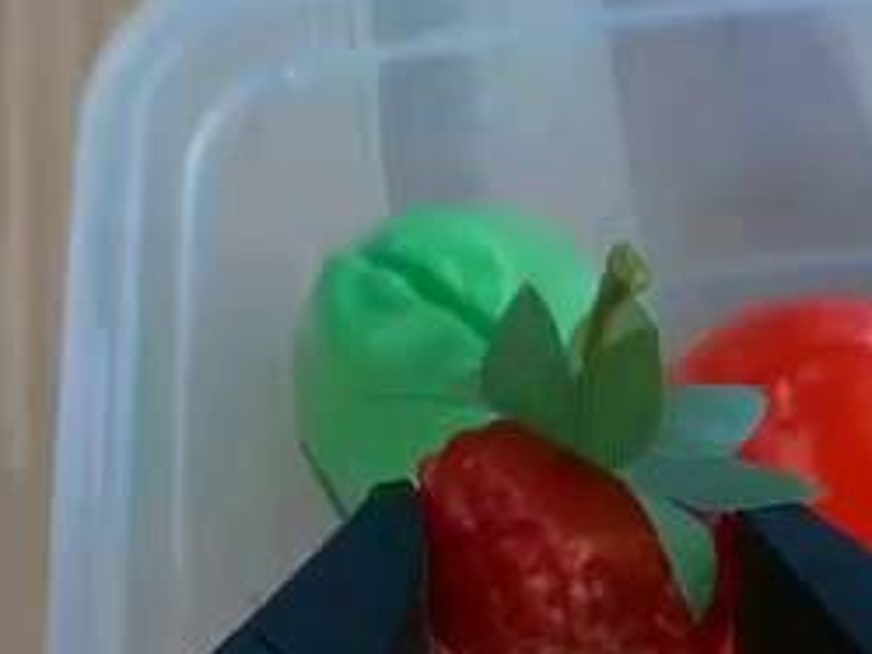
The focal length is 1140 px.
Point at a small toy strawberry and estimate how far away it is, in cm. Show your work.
Position in the image: (569, 487)
Opposite edges: (454, 441), (713, 594)
Size in the image = √((713 - 454)² + (594 - 441)²) = 301 px
Actual size ≈ 2.7 cm
Distance from the camera = focal length × actual size / size in the image = 1140 × 2.7 / 301 = 10.2 cm
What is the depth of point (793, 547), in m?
0.091
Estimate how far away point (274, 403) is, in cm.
19.9
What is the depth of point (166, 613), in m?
0.189
